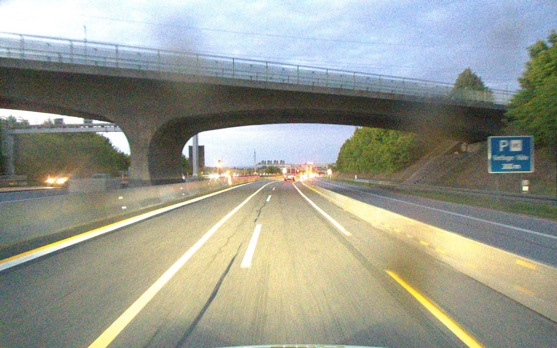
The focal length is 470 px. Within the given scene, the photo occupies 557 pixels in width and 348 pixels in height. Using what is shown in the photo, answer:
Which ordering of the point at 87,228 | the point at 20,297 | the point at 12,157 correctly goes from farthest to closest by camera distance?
the point at 12,157 > the point at 87,228 > the point at 20,297

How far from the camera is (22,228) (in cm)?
983

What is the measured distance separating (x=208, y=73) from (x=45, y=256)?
23.4 m

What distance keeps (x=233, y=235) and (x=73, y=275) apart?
4673 mm

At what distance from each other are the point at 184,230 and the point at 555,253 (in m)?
8.38

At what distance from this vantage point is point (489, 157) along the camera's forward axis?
1044 inches

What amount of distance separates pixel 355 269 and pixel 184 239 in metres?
4.51

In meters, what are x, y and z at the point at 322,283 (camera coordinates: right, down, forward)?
(0.55, 1.48, 6.48)

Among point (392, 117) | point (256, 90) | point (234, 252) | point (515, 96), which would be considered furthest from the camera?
point (392, 117)

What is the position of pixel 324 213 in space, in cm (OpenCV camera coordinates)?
(154, 149, 1746)

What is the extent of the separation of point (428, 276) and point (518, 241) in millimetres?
4835

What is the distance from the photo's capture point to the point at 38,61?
25.3 m

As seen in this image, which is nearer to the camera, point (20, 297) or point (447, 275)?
point (20, 297)

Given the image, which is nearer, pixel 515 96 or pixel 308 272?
pixel 308 272

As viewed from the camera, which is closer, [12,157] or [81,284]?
[81,284]

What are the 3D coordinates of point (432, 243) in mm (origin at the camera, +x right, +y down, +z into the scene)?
(2844, 1318, 8945)

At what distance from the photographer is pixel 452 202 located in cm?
2527

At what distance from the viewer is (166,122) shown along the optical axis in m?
31.3

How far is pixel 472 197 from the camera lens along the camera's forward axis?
26.5 meters

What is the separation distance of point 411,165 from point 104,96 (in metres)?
43.8

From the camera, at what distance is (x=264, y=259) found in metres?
8.19

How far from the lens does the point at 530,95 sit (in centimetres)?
3507

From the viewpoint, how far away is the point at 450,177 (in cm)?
4155
